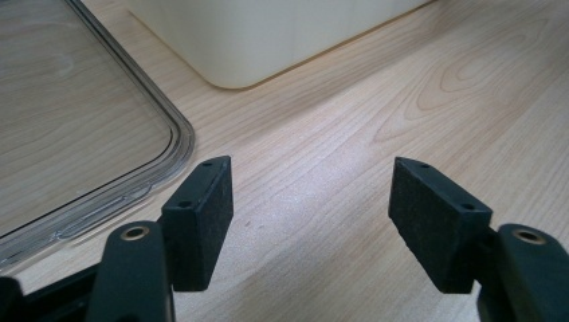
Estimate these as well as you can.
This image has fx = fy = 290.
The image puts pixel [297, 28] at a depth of 19 centimeters.
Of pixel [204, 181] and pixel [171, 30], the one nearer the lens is pixel [204, 181].
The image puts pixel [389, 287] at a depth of 12 centimeters.
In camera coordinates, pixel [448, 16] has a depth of 27 centimeters.
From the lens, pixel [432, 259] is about 8 centimeters away.
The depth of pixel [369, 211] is 14 centimeters.
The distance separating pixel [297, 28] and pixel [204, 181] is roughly 14 centimeters.
